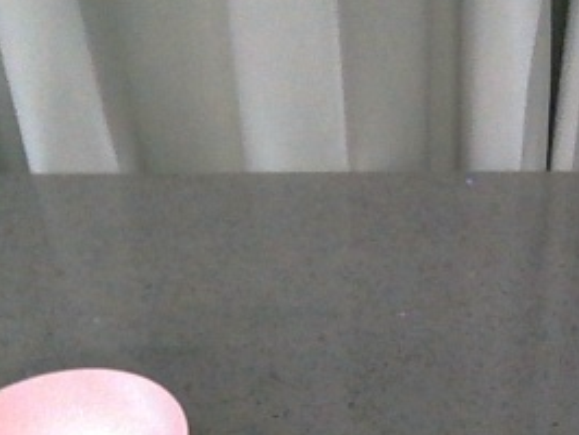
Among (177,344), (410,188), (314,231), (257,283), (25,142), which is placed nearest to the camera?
(177,344)

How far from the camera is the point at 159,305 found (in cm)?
57.1

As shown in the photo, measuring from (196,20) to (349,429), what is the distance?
15.28 inches

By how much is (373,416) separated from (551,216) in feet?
0.89

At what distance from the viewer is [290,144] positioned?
0.73 metres

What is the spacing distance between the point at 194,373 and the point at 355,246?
0.17 m

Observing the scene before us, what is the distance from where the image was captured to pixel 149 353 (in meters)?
0.52

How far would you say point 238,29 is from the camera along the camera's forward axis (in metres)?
0.69

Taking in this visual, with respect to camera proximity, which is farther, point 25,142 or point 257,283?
point 25,142

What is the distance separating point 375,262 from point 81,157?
29.6 centimetres

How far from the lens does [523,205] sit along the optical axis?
0.67 metres

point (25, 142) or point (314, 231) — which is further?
point (25, 142)

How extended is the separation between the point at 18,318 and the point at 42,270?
61 millimetres

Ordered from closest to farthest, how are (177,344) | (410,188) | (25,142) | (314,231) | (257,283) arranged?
(177,344) → (257,283) → (314,231) → (410,188) → (25,142)

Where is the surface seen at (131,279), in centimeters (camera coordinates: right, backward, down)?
(-10.5, -60.2, 4.3)

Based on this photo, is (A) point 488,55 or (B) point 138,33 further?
(B) point 138,33

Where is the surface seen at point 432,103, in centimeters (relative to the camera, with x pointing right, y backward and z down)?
(11.5, -69.9, -9.1)

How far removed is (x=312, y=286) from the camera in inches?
22.69

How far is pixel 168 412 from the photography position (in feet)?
1.34

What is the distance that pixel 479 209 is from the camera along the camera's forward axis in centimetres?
66.6

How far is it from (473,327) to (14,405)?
26.2 centimetres

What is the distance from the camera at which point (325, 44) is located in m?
0.68

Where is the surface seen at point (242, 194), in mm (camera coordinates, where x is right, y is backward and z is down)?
(-36, -714, -17)
